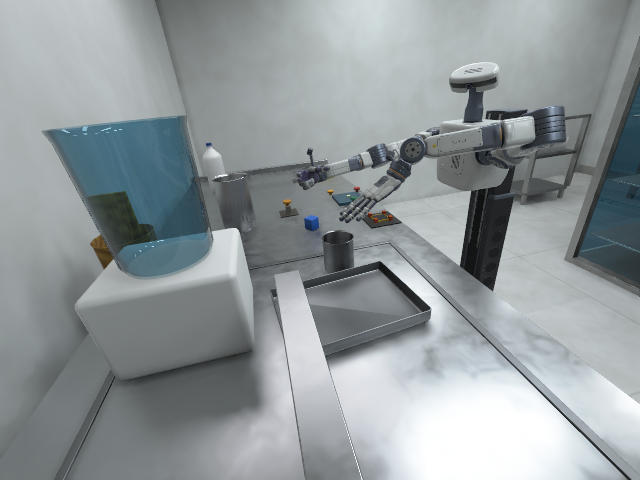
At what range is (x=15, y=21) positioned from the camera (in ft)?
2.84

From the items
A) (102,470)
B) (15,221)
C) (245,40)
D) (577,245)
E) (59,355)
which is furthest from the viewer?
(245,40)

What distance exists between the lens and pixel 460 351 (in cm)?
62.4

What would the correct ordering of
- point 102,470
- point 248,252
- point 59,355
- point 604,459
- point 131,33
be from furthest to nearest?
point 131,33 > point 248,252 > point 59,355 > point 102,470 > point 604,459

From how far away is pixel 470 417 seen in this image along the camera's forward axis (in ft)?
1.64

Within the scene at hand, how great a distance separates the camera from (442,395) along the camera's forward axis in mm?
540

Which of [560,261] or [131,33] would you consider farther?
[560,261]

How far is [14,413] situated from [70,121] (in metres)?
0.94

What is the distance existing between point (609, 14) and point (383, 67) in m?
2.98

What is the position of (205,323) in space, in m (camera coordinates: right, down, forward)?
(-0.242, 0.177, 0.607)

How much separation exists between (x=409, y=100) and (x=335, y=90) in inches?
36.22

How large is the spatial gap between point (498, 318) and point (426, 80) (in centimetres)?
346.1

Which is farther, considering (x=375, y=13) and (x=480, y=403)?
(x=375, y=13)

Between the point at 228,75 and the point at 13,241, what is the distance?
2754mm

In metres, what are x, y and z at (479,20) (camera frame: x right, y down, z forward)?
(1.786, -2.458, 3.217)

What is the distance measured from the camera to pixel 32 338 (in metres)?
0.73

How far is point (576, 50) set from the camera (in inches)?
142.36

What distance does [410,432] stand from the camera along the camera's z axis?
48.7 cm

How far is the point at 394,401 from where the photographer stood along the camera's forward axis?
0.54 meters

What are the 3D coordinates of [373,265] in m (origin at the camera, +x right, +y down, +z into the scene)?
(0.171, 0.082, 0.918)

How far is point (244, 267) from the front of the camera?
760 mm

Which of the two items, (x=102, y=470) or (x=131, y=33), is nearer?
(x=102, y=470)

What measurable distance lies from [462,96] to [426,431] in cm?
402.0
